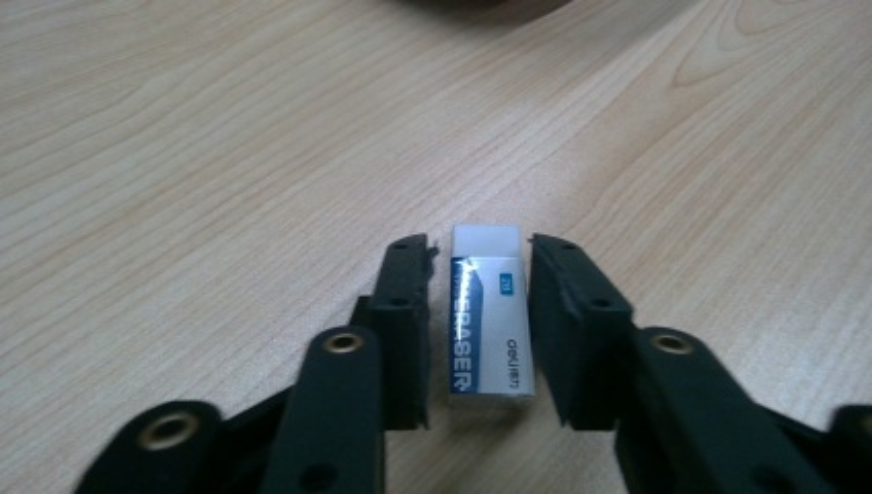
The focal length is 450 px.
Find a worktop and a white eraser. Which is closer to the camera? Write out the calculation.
Worktop: pixel (206, 155), depth ≈ 14.0 cm
White eraser: pixel (490, 309), depth ≈ 9.0 cm
Comparison: 9.0 < 14.0
Closer: white eraser
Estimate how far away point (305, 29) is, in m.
0.174
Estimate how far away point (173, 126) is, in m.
0.147
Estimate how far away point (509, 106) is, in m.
0.152
